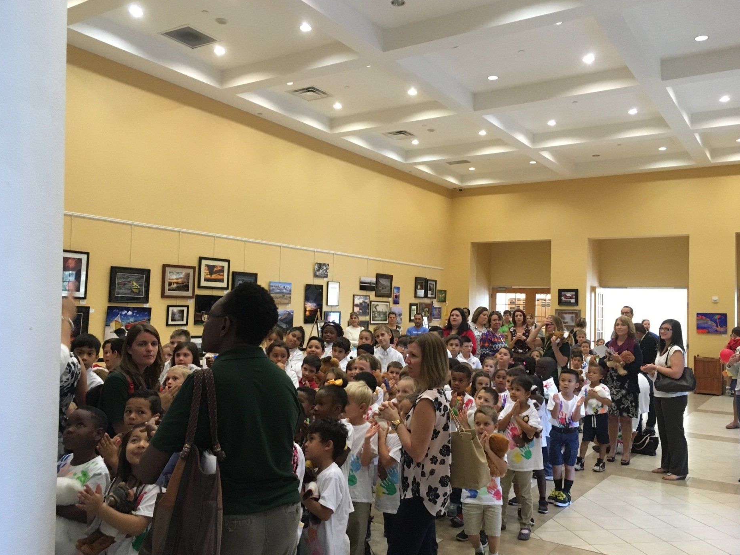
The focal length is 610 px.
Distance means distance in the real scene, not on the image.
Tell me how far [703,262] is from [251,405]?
1660cm

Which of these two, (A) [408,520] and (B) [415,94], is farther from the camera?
(B) [415,94]

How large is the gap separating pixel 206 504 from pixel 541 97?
1116 centimetres

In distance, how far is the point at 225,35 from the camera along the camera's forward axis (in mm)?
9658

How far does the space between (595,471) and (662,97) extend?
7.25 metres

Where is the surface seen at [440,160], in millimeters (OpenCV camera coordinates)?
(1889, -3132, 16231)

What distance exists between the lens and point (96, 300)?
937 centimetres

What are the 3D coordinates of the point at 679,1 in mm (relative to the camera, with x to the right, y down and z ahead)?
(4295, -3835, 8423)

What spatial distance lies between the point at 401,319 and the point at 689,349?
7.61m

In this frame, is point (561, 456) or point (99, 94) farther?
point (99, 94)

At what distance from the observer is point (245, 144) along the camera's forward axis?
12068 mm

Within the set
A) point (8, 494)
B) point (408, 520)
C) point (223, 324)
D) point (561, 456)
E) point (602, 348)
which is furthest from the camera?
point (602, 348)

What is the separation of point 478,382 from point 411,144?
36.3ft

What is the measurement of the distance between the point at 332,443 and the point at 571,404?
3.60m

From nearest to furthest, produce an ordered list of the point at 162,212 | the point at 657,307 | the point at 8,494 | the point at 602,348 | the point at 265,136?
the point at 8,494 → the point at 602,348 → the point at 162,212 → the point at 265,136 → the point at 657,307

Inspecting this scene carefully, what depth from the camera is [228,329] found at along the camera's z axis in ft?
7.33

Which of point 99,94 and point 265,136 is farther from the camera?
point 265,136

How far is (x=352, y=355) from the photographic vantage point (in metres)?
9.42

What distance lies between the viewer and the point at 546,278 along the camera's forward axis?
20.2m

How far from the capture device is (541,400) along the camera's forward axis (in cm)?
548

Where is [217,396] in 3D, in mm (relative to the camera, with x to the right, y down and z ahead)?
(-515, 400, 2057)

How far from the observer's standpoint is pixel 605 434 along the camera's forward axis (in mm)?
7729

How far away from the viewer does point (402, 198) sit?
55.7 ft
